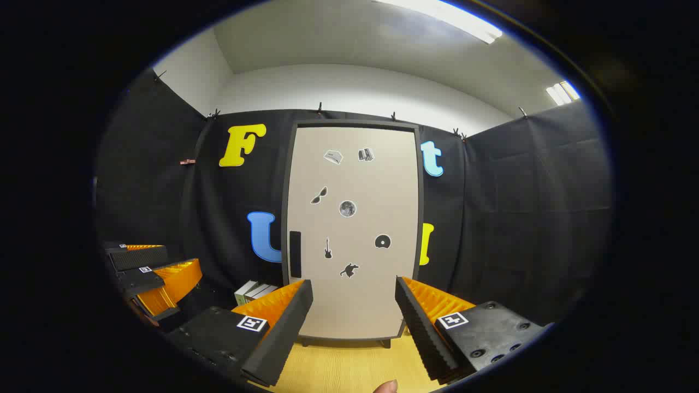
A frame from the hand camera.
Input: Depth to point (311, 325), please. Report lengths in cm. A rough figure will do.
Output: 41 cm
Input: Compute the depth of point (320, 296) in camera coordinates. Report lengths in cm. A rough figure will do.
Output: 43 cm
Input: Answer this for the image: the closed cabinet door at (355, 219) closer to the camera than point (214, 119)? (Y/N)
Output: Y
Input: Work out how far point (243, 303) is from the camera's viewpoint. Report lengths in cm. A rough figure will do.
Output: 46 cm
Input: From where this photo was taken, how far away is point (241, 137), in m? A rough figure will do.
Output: 0.85 m
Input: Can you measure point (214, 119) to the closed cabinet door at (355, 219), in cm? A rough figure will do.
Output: 116 cm
